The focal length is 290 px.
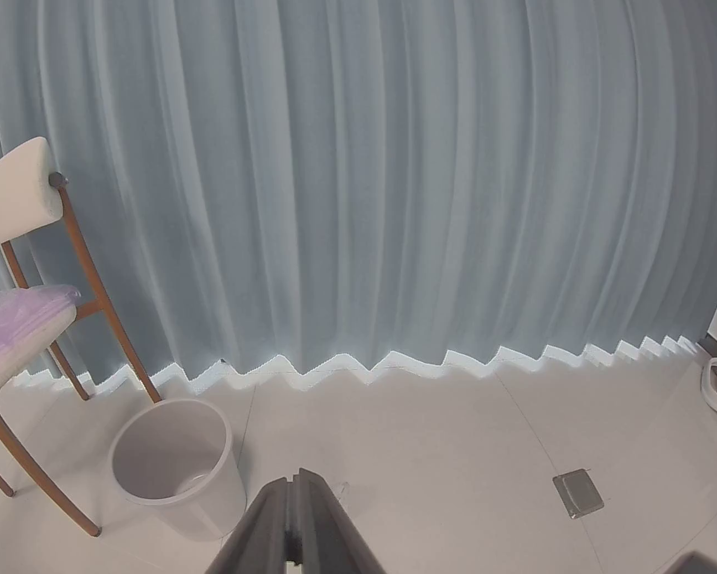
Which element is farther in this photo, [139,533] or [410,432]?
[410,432]

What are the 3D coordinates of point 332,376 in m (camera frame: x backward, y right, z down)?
(-0.879, -0.077, 0.281)

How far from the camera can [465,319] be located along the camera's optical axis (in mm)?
899

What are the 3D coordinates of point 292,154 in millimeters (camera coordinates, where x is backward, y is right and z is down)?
(-633, -141, -309)

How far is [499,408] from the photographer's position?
0.80 m

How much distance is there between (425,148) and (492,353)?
690 millimetres

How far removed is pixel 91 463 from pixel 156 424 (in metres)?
0.30

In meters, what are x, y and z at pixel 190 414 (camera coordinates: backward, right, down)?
(-0.447, -0.314, 0.237)

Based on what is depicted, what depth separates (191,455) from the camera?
1.584 feet

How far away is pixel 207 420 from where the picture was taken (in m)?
0.46

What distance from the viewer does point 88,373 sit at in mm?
676

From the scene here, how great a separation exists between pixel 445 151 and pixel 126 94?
78.8cm

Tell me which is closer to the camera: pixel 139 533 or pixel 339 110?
pixel 139 533

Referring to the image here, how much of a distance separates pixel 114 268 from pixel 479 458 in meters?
1.13

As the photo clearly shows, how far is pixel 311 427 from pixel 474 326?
0.59 meters

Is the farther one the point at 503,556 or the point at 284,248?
the point at 284,248

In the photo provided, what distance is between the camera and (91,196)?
1.845ft

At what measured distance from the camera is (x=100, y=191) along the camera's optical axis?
0.57m

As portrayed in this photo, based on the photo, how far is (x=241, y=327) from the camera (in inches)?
31.98

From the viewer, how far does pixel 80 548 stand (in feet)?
0.80

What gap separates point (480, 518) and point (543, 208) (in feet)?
2.60
